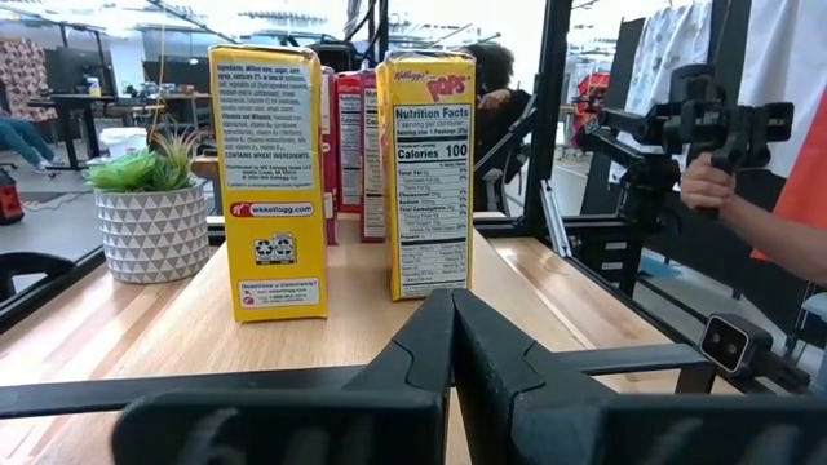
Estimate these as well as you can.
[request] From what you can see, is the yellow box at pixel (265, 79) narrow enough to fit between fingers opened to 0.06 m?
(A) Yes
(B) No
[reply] (A)
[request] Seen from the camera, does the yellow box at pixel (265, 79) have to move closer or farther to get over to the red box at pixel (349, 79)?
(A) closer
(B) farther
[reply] (B)
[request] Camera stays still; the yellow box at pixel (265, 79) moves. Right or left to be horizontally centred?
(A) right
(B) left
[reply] (A)
